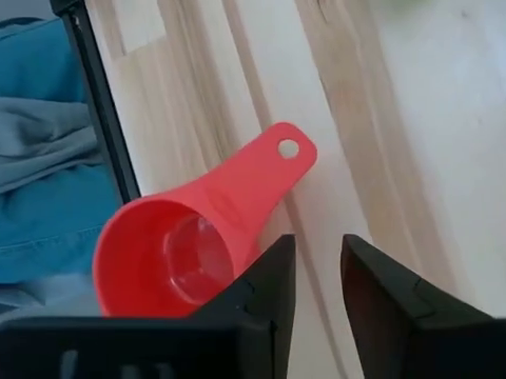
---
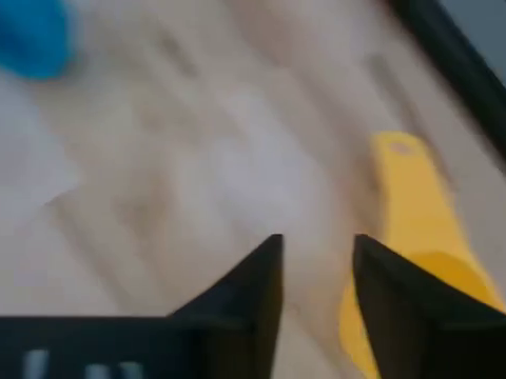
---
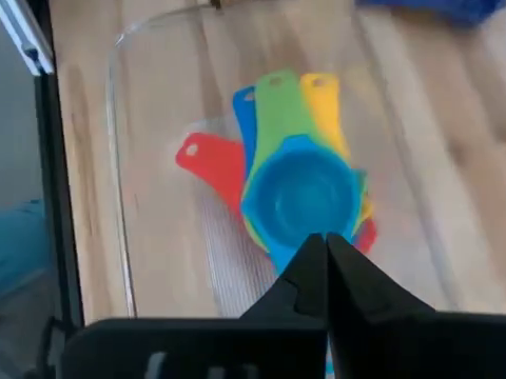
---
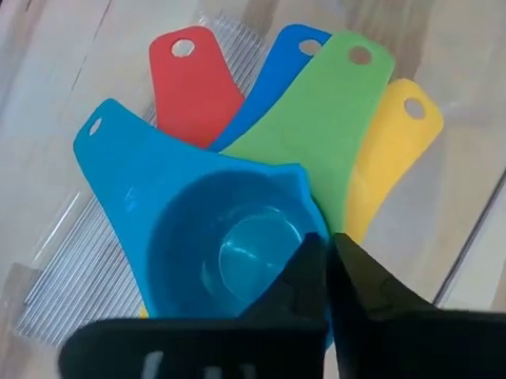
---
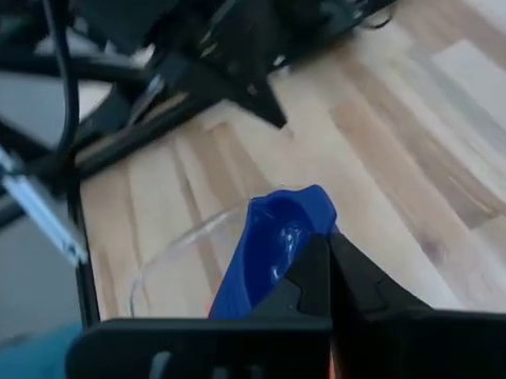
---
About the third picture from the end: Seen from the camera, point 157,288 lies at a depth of 271 millimeters.
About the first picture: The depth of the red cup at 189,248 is 224 millimeters.
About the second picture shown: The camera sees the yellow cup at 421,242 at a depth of 155 millimeters.
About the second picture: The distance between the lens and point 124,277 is 181 millimeters.
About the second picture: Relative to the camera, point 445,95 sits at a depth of 227 millimeters.
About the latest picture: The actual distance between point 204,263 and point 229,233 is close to 39 millimeters.
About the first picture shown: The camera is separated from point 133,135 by 255 millimeters.
